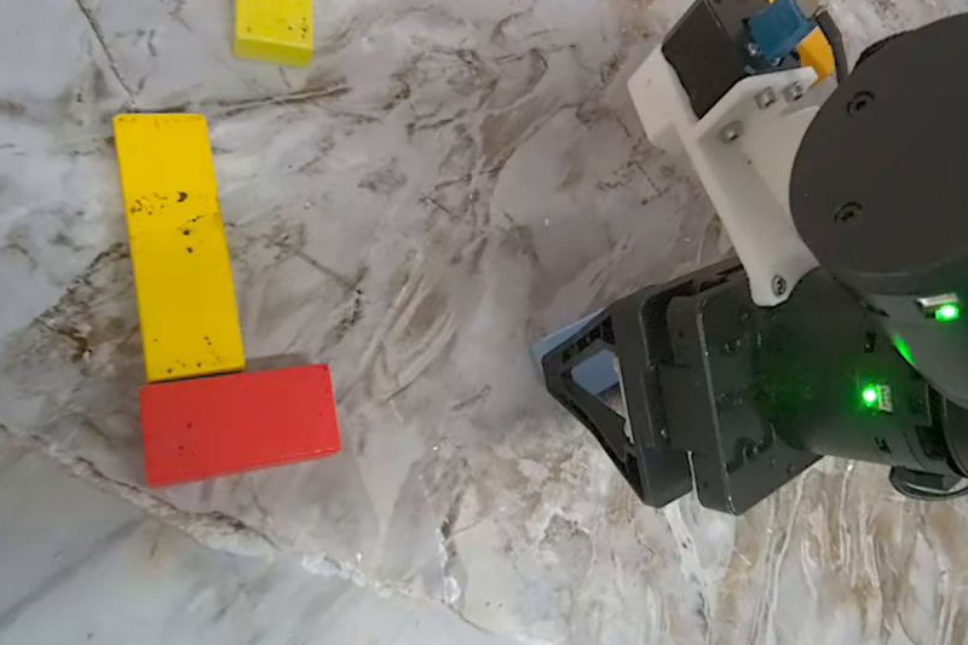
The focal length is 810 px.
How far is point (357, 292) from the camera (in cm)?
31.4
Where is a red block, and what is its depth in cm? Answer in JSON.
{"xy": [238, 424], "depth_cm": 26.7}
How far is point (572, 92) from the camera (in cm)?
39.3
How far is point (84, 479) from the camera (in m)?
0.256
